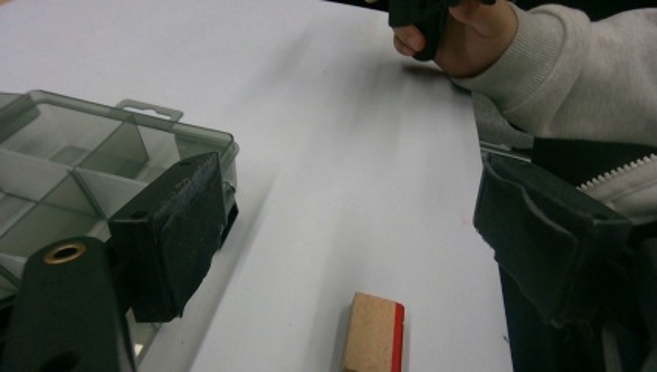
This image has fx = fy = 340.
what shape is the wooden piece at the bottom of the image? Rectangular block
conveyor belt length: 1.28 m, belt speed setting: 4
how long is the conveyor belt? 1.28 m
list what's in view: A white table, a clear divided plastic box, a small wooden block with a red side, black gripper jaws, and a person's hand and grey sleeve.
Who's farther from the camera here, the block at column 374, row 334 or the point at column 521, row 183? The block at column 374, row 334.
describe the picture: A gripper's two dark jaws are open over a white table with a small wood-and-red block between them, a clear compartment box on the left, and a person's hand holding something black at the top right.
